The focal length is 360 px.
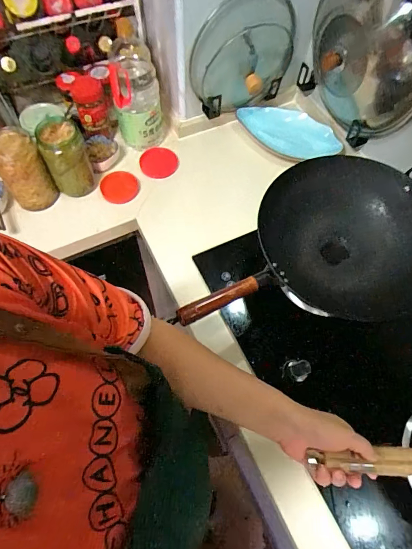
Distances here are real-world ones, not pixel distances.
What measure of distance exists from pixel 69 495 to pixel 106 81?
91.2 centimetres

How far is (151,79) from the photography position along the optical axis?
84.1cm

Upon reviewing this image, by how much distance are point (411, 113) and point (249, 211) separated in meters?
0.47

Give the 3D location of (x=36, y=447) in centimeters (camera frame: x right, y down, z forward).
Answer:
(-11.8, 12.1, 24.9)

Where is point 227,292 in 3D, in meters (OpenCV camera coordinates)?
(0.035, 0.030, 0.591)

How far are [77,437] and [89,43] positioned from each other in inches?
40.55

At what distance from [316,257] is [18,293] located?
63.1 centimetres

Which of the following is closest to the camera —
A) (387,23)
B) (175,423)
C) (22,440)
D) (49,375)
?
(22,440)

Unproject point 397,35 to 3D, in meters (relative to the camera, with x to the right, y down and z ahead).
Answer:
(0.390, -0.487, 0.727)

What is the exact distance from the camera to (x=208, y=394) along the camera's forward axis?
0.43 m

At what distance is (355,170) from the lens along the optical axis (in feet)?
2.42

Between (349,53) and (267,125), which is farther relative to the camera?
(267,125)

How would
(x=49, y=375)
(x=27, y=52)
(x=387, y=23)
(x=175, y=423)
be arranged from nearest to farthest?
(x=49, y=375) → (x=175, y=423) → (x=387, y=23) → (x=27, y=52)

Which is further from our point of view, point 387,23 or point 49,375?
point 387,23

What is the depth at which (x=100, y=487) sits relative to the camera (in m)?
0.28

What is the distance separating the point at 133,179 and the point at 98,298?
0.60 m

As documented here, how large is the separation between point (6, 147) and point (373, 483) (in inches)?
36.81

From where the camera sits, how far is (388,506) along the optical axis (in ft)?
1.94

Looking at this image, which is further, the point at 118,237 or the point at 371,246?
the point at 118,237

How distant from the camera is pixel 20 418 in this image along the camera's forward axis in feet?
0.81

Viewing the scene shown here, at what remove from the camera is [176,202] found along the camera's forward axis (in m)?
1.08

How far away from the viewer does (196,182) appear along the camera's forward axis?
1053 millimetres

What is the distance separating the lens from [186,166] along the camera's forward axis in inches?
40.59
